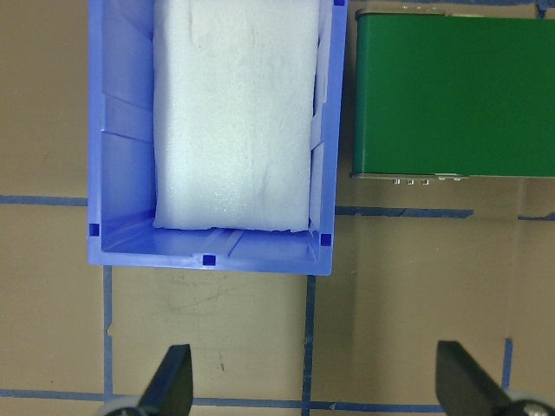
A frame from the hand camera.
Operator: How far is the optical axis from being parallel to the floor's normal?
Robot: approx. 5°
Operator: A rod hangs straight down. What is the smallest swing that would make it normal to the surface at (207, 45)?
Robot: approx. 1°
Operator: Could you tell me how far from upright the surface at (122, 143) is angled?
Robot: approx. 4°
